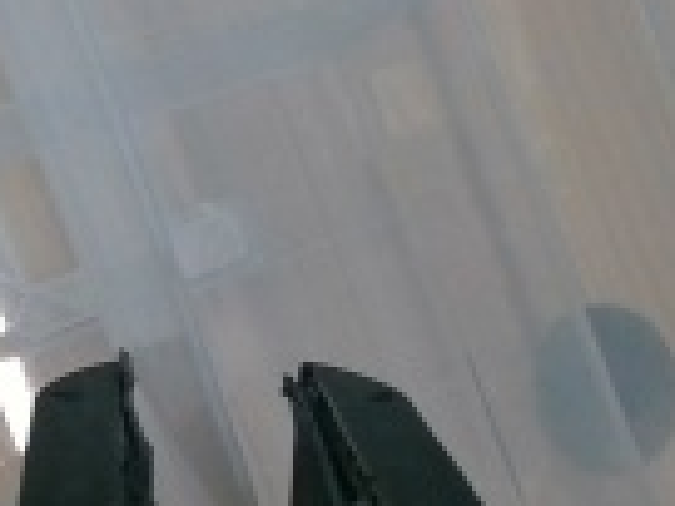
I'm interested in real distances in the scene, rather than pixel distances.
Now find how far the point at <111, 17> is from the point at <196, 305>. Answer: 7.9 centimeters
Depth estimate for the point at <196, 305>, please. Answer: 27.3 centimeters
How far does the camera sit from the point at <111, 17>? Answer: 28.4 centimeters
